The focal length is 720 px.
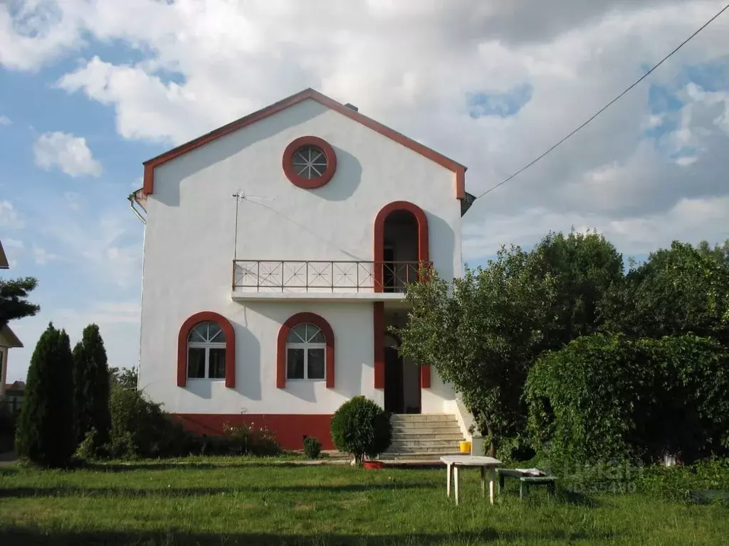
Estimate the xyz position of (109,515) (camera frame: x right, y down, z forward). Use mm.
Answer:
(-3148, 3007, 8844)

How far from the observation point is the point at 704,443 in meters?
12.7

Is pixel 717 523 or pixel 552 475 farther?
pixel 552 475

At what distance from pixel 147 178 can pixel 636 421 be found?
1452cm

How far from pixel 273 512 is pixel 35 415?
279 inches

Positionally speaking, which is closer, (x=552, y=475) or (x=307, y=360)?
(x=552, y=475)

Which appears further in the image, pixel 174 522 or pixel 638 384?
pixel 638 384

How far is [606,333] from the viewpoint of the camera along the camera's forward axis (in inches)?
702

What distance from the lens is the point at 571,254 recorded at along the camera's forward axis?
84.8 feet

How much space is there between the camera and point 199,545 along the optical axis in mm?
7309

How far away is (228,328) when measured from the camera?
1980cm

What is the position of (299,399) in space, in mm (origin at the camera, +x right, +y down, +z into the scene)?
(-1795, 3482, 19703)

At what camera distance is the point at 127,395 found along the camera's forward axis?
57.4ft

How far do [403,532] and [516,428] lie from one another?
352 inches

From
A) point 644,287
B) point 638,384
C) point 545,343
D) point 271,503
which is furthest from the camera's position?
point 644,287

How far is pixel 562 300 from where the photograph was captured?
19094 millimetres

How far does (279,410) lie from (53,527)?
38.3 feet

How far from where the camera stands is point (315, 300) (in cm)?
1991

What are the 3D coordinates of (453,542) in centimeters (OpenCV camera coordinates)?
(94, 285, 754)

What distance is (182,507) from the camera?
30.8ft

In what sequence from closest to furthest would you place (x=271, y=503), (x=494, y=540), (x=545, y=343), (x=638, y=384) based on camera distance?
(x=494, y=540)
(x=271, y=503)
(x=638, y=384)
(x=545, y=343)

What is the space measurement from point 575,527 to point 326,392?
11.9m

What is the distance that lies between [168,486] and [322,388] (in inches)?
334
